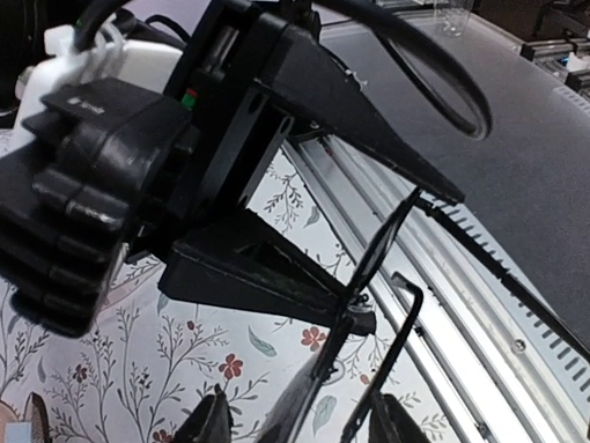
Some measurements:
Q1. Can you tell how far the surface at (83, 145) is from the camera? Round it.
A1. Depth: 4 cm.

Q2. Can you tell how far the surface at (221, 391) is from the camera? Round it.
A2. Depth: 26 cm.

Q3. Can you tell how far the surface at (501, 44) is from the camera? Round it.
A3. Depth: 63 cm.

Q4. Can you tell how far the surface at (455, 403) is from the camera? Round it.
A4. Depth: 24 cm.

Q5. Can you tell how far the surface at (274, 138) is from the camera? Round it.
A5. Depth: 16 cm.

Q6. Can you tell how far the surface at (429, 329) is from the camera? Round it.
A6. Depth: 28 cm.

